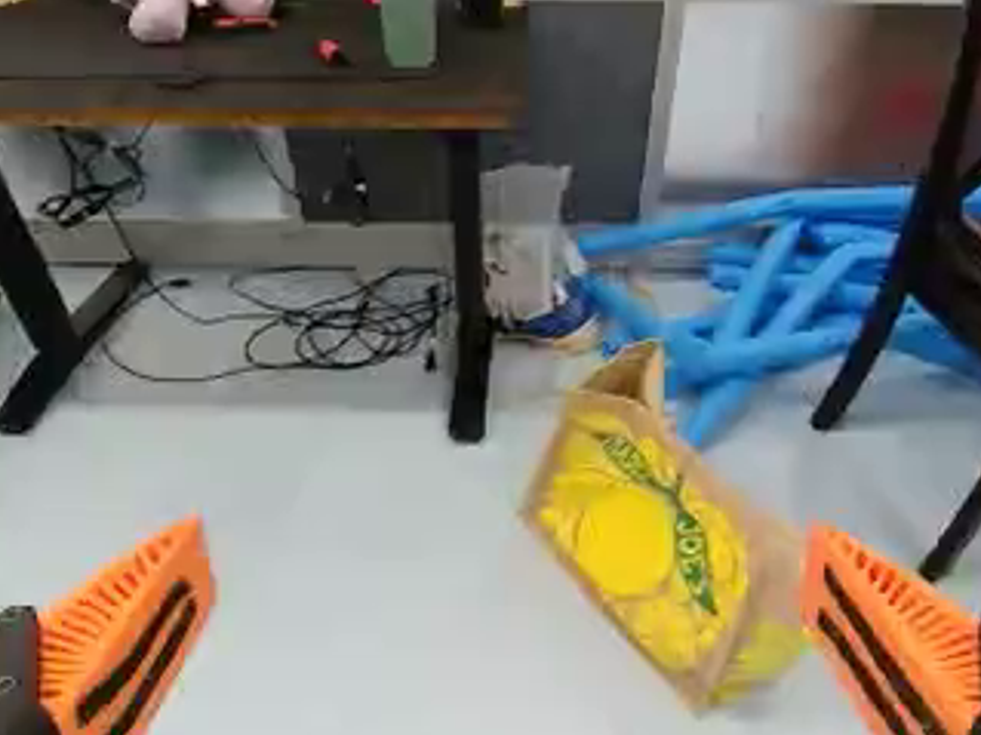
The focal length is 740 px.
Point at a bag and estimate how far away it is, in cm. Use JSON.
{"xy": [687, 567], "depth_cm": 98.4}
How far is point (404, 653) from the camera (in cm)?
105.9
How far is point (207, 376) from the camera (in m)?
1.521
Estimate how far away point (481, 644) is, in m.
1.071
